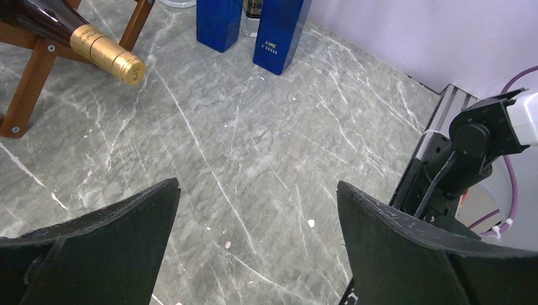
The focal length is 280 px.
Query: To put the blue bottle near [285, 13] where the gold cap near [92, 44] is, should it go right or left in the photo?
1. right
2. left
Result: 2.
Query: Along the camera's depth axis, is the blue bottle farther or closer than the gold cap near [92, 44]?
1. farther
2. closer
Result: 1.
